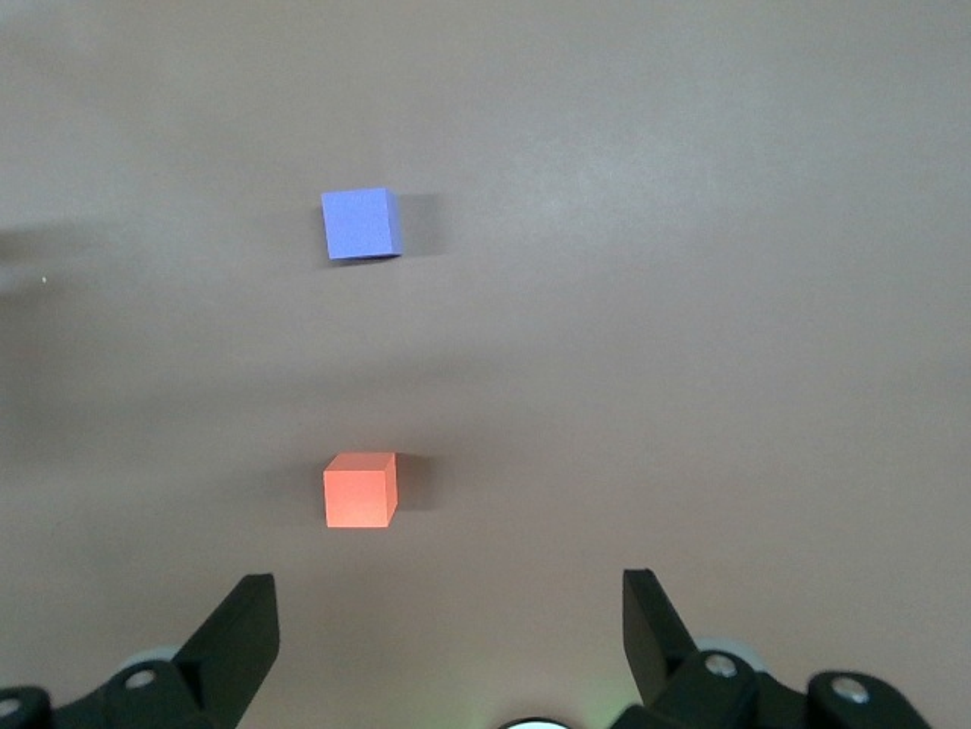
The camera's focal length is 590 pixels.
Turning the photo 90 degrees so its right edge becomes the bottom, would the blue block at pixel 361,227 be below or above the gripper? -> Above
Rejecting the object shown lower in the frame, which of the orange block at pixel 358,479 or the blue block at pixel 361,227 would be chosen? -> The blue block
